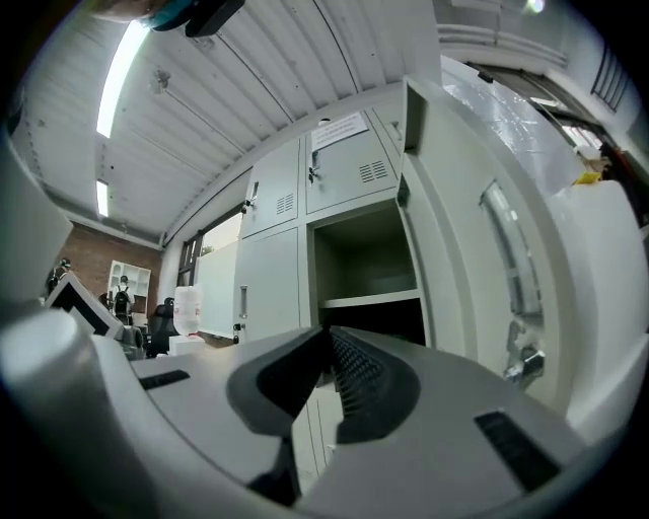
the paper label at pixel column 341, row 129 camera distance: 18.7 in
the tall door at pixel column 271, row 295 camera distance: 16.3 in
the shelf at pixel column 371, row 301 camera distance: 12.5 in
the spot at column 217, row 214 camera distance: 92.9 in
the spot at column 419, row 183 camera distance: 7.2 in
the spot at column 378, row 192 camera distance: 13.8 in
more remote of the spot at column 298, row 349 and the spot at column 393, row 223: the spot at column 393, row 223
